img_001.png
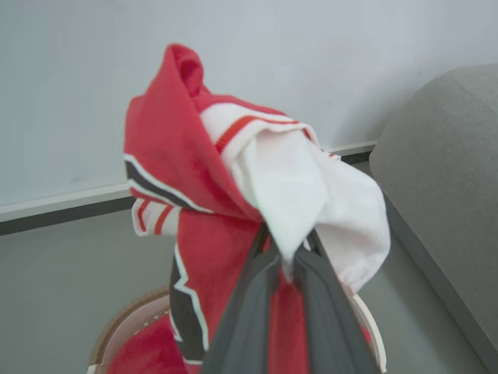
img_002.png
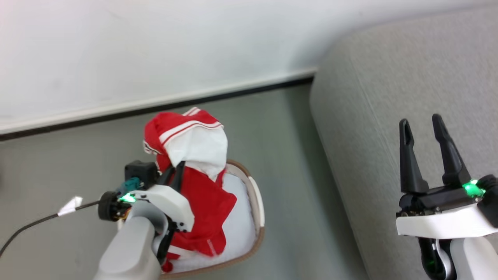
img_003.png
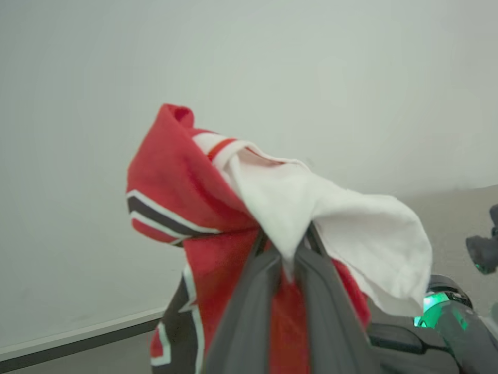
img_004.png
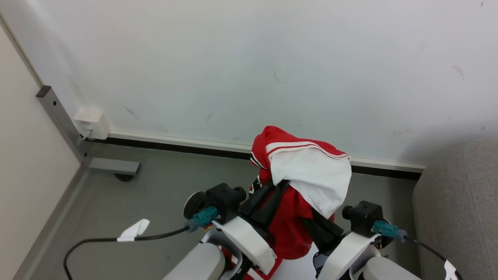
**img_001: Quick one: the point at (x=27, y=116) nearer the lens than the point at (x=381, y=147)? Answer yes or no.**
yes

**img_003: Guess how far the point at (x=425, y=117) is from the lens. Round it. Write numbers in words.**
seventy-seven centimetres

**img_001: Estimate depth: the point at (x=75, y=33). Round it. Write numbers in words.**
thirty-one centimetres

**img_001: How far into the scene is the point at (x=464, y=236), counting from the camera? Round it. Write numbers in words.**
thirty-three centimetres

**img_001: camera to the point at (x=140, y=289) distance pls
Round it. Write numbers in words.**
forty-six centimetres

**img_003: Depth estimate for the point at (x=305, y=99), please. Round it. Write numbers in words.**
fifty-nine centimetres

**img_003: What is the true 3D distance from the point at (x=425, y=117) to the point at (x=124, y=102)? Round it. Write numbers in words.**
eighty-six centimetres

